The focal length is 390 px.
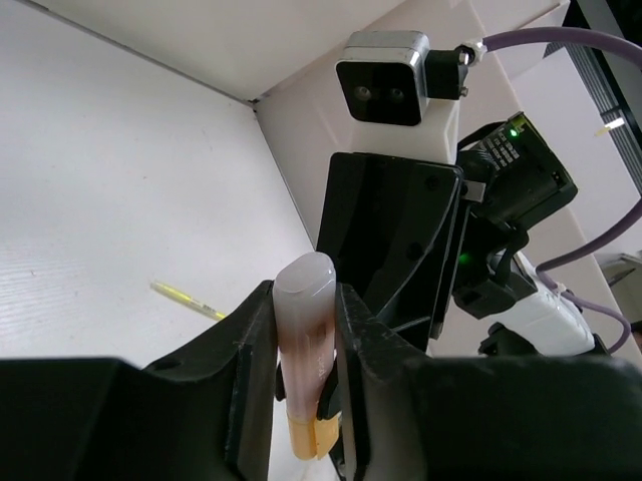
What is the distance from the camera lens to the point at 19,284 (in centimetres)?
33.3

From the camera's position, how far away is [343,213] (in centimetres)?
19.9

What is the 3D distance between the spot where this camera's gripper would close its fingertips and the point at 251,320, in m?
0.049

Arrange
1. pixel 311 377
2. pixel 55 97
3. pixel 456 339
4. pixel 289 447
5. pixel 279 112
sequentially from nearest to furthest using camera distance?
pixel 311 377 < pixel 55 97 < pixel 289 447 < pixel 456 339 < pixel 279 112

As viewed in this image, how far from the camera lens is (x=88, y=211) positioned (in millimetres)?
424

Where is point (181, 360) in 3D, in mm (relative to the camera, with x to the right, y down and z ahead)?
(-28, 22, 75)

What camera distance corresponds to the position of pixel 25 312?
32.8 cm

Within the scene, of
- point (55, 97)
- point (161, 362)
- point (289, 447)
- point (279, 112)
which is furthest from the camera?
point (279, 112)

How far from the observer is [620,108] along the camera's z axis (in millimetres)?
2443

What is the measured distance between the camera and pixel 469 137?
26.4 cm

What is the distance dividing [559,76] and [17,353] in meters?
2.348

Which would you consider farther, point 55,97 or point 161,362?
point 55,97

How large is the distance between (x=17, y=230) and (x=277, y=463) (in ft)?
1.349

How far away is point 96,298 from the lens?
39.1cm

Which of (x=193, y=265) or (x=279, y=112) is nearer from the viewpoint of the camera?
(x=193, y=265)

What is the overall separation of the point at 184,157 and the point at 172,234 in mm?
159

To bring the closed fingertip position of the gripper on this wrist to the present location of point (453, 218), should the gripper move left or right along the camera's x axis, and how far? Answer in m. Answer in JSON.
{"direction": "right", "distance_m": 0.071}

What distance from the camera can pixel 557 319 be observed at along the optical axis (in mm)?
385

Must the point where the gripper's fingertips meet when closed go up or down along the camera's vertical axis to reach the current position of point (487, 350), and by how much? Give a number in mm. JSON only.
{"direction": "down", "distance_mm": 125}

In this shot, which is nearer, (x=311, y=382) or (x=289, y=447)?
(x=311, y=382)

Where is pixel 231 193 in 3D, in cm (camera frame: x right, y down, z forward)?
(-16.7, -9.4, 70.6)

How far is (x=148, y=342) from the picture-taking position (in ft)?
1.394

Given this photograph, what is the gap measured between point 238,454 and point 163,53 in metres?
0.753

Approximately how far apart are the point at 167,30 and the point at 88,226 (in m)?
0.393

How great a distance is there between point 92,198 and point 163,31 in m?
0.352

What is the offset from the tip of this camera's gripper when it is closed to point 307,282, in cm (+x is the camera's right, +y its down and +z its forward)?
(0.1, -0.5, -2.7)

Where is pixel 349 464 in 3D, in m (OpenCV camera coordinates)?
(0.006, 0.047, 0.084)
